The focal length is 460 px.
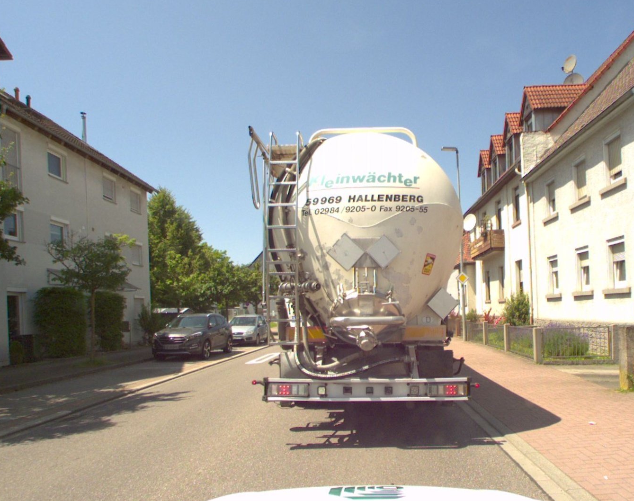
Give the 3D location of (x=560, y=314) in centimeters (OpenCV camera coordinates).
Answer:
(910, 233, 1615)

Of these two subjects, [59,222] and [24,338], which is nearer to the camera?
[24,338]

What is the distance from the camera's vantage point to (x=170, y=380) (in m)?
11.8

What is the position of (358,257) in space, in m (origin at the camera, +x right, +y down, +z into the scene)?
(0.50, 0.10, 5.29)

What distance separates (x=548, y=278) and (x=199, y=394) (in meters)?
14.1

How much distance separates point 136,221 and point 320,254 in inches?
863

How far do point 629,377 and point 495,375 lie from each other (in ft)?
9.82

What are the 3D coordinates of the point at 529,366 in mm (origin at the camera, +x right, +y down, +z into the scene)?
(5171, 2763, 10442)

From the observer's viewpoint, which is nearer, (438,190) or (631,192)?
(438,190)

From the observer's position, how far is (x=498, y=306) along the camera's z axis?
23969 millimetres

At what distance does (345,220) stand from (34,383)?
375 inches

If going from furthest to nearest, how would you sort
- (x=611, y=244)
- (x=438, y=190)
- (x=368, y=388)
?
(x=611, y=244), (x=438, y=190), (x=368, y=388)

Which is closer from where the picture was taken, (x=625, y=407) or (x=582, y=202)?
(x=625, y=407)

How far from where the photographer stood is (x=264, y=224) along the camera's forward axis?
18.7ft

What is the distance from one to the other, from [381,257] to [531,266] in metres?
16.1

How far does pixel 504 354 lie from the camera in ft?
41.6

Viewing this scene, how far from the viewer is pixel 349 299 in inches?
207

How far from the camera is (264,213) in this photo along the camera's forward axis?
5.64 meters

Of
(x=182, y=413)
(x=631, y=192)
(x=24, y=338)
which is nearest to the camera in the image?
(x=182, y=413)

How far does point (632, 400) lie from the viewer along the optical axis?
240 inches

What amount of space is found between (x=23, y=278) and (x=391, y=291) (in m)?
16.0

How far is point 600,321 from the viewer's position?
519 inches

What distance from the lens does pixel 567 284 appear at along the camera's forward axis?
1556 centimetres
